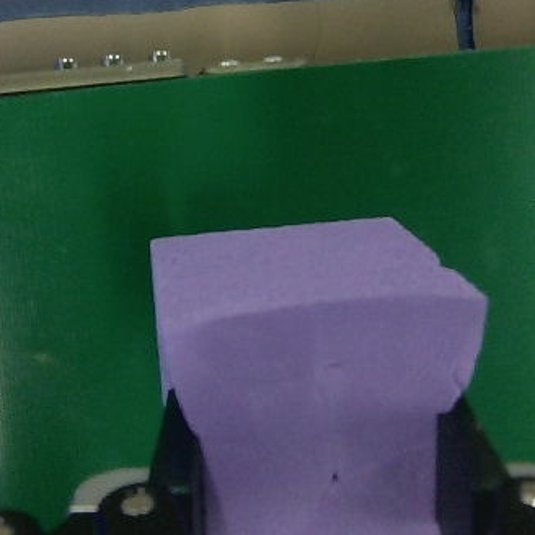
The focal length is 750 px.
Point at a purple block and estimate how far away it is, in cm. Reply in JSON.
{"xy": [320, 344], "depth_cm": 13.6}
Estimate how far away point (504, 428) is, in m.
0.242
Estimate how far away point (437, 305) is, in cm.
13.6
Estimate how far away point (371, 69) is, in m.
0.240
